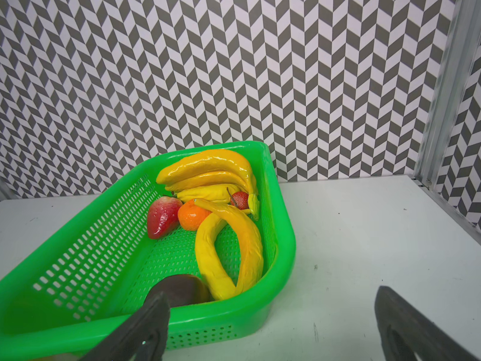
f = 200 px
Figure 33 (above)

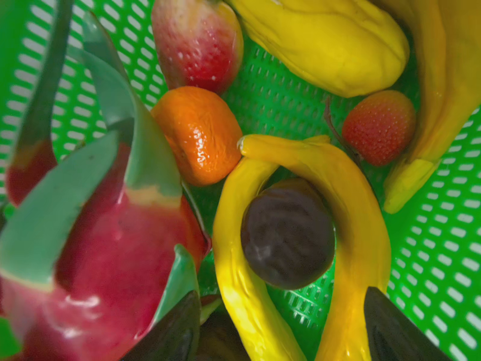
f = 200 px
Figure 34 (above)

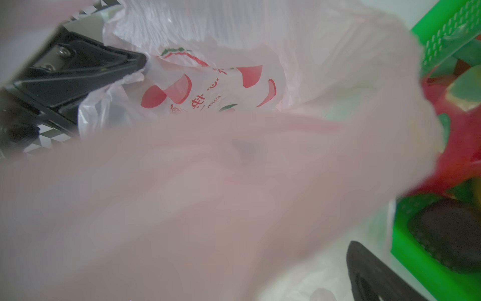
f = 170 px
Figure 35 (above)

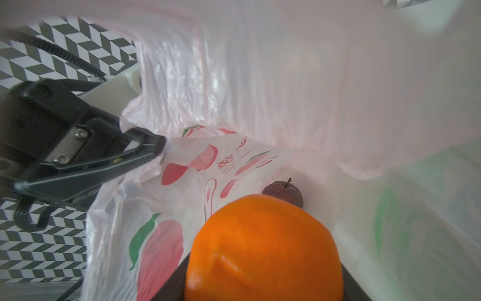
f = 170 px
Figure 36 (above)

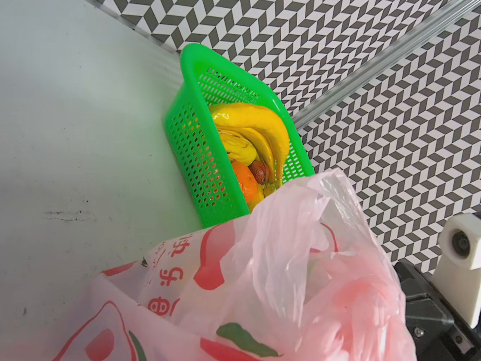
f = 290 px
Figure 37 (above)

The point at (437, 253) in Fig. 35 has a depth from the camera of 152 mm.
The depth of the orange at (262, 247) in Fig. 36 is 61 mm.
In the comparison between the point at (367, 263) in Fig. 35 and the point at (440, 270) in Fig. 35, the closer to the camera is the point at (367, 263) in Fig. 35.
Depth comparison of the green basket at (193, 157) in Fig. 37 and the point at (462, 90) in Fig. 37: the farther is the point at (462, 90) in Fig. 37.
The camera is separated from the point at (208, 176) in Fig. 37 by 374 mm.
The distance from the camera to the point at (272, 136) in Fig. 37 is 486 mm.
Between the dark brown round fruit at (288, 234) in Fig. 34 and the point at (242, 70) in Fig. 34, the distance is 129 mm.
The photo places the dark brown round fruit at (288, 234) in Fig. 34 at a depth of 102 mm.
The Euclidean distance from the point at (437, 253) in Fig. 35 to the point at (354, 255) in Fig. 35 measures 147 mm.
